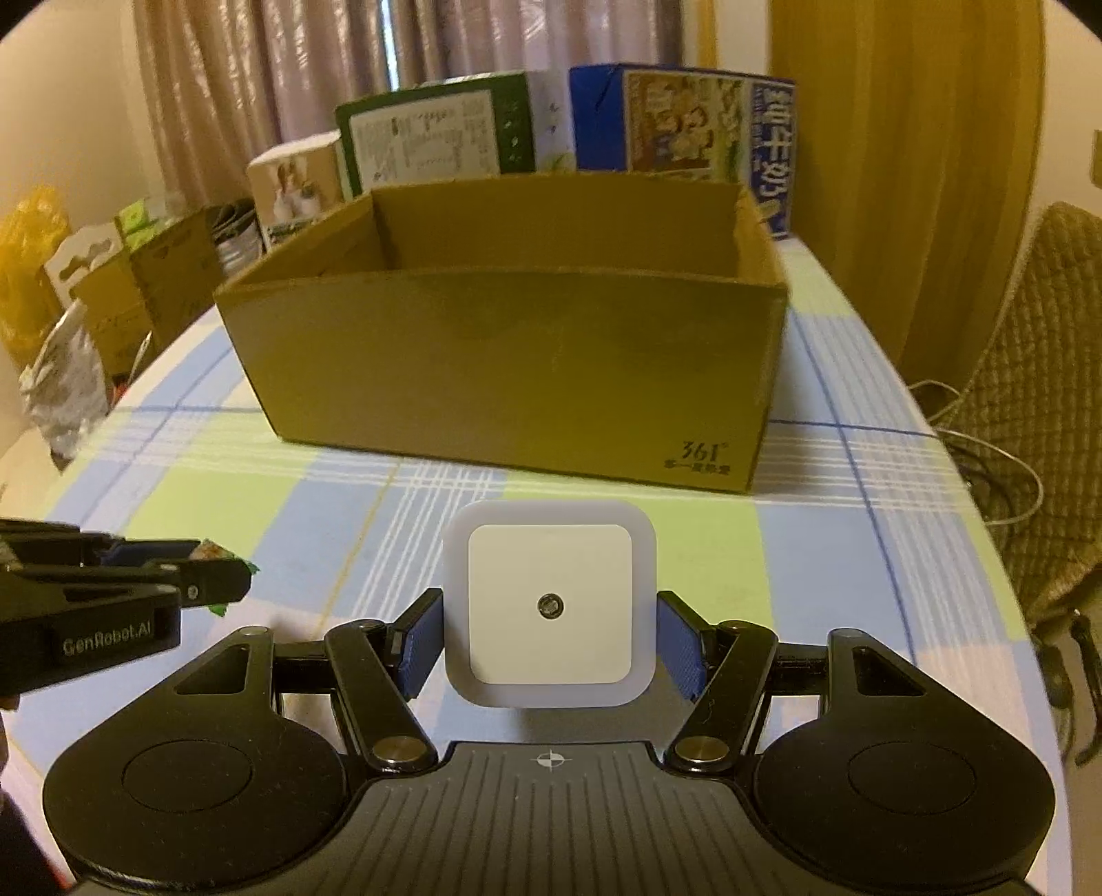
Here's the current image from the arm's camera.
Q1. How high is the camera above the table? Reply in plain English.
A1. The lens's height over the table is 8.4 in.

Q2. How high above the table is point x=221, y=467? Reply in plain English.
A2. Relative to the table, the height of point x=221, y=467 is 0.0 in.

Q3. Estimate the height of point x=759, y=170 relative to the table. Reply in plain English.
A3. Relative to the table, the height of point x=759, y=170 is 4.1 in.

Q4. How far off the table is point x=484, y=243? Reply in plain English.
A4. Relative to the table, the height of point x=484, y=243 is 2.7 in.

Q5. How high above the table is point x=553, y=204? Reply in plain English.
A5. Point x=553, y=204 is 4.1 in above the table.

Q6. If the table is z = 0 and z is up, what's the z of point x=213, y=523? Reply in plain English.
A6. Relative to the table, the height of point x=213, y=523 is 0.0 in.

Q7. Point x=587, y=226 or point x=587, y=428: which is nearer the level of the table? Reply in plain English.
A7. The one that's lower is point x=587, y=428.

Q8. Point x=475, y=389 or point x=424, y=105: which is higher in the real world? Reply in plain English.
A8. Of point x=475, y=389 and point x=424, y=105, point x=424, y=105 is higher.

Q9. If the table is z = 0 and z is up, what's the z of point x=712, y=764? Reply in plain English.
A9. Point x=712, y=764 is 5.9 in above the table.

